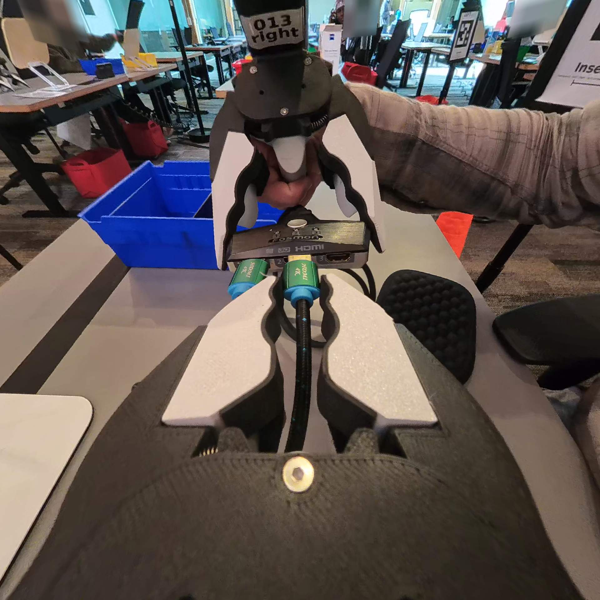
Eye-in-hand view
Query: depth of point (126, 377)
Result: 297 millimeters
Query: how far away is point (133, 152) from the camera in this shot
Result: 2788 millimeters
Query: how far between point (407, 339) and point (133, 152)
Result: 3682 millimeters
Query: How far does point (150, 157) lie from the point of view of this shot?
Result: 2838 millimeters
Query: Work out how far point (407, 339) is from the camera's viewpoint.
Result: 86 millimeters
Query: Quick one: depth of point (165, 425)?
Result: 62 millimeters
